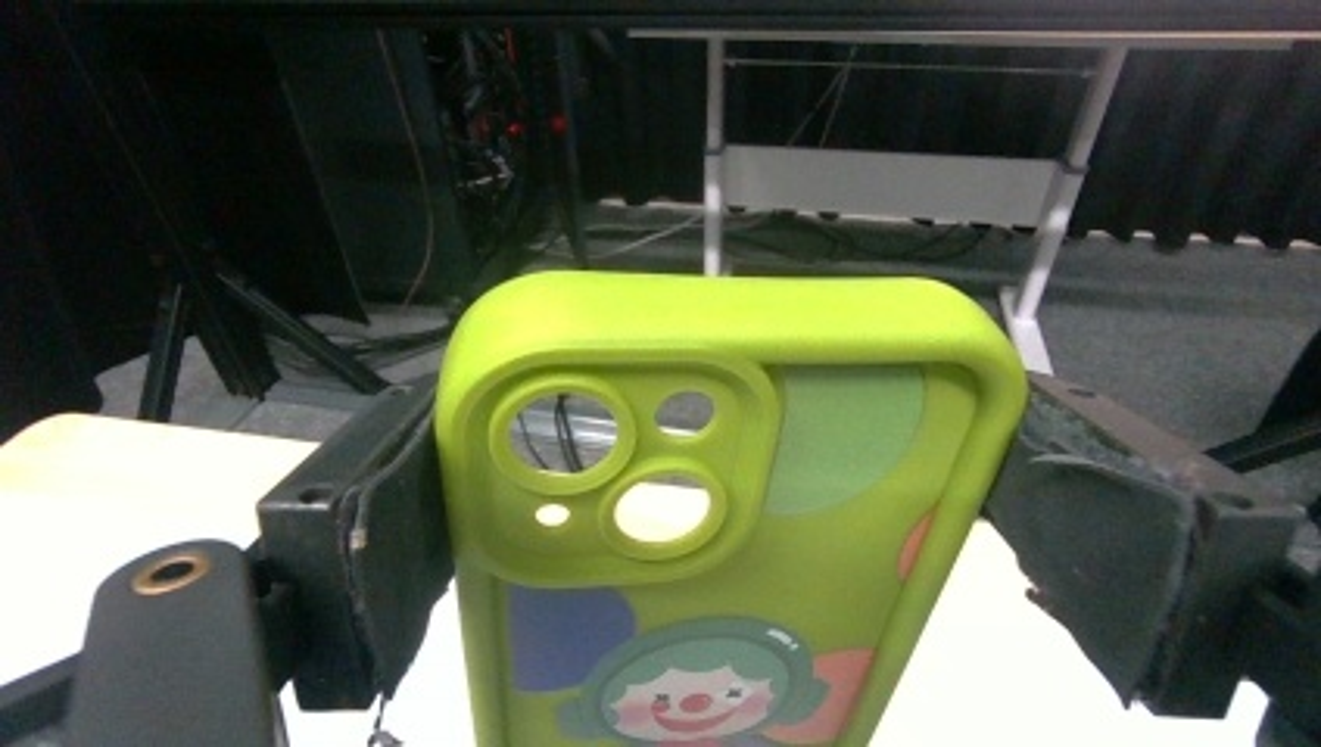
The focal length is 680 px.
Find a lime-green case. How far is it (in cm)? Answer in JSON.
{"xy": [702, 568], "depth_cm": 8.7}
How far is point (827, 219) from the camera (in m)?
2.044
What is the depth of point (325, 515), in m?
0.063
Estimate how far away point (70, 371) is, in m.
1.211
